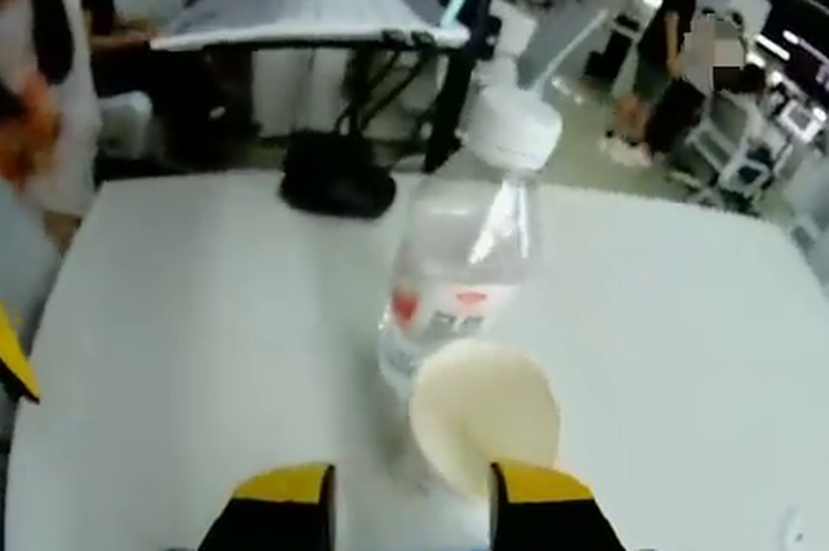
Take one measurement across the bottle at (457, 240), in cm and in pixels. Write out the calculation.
Real size ≈ 5.5 cm
Edge pixels: (408, 228), (535, 261)
Size in pixels = √((535 − 408)² + (261 − 228)²) = 131 px
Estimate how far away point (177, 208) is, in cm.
31.2
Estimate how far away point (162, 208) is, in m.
0.308
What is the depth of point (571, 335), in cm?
29.5
